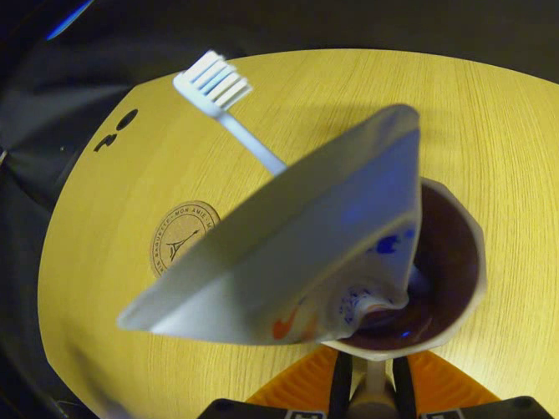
What's the camera depth reading for the point at (199, 148)? Report lengths in centimetres. 30.1 cm.
Find the distance between the round coaster near (184, 234) and the camera. Report lengths in centimetres. 25.5 cm.
How far is the round coaster near (184, 234) away from the point at (349, 73)? Report lengths in centimetres. 27.1 cm.
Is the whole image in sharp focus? No, the nearest objects are blurry.
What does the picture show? A gripper holds a dark-lined cup containing a white toothbrush and a large pale tube-like item, above a light wooden table with a round brown coaster-like disc on it.
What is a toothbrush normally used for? It is used for cleaning teeth.
